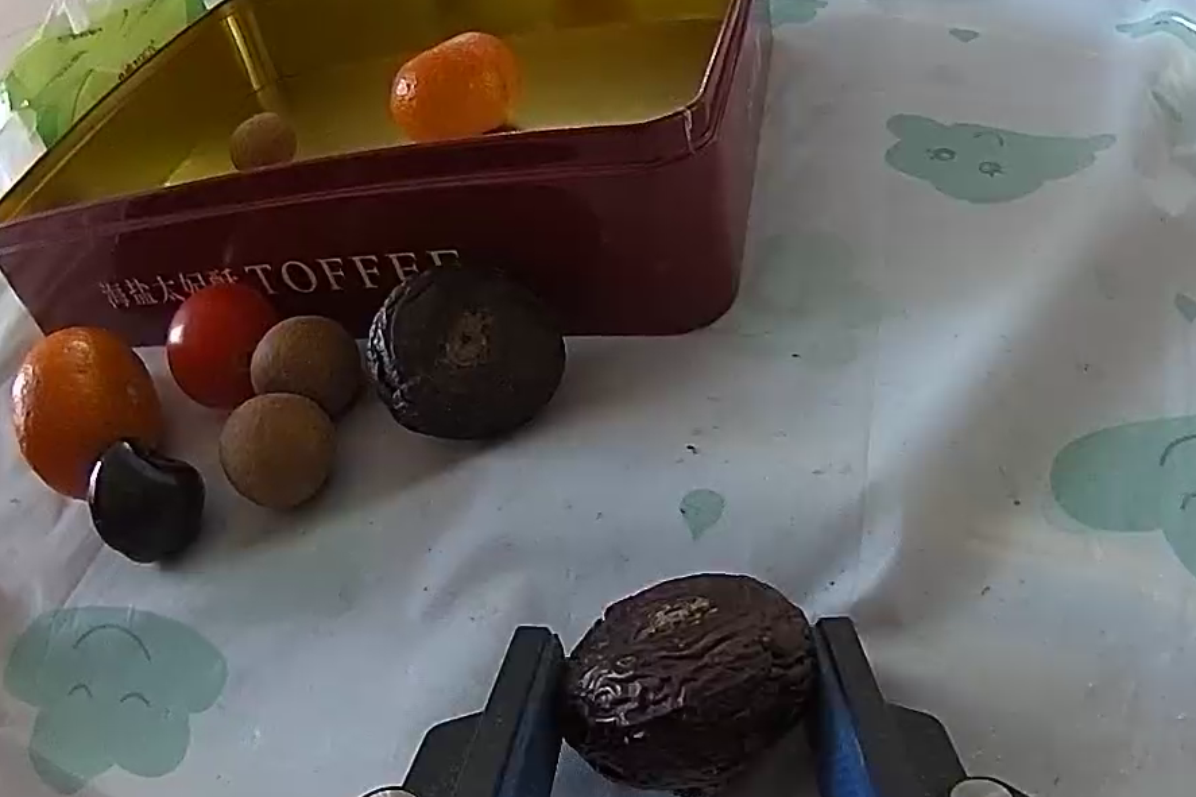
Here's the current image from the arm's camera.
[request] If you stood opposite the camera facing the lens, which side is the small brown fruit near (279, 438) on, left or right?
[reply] right
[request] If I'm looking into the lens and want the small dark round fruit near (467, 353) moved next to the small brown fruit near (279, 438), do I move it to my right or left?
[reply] right
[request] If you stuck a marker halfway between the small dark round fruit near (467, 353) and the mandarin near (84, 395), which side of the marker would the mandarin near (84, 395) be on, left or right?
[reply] left
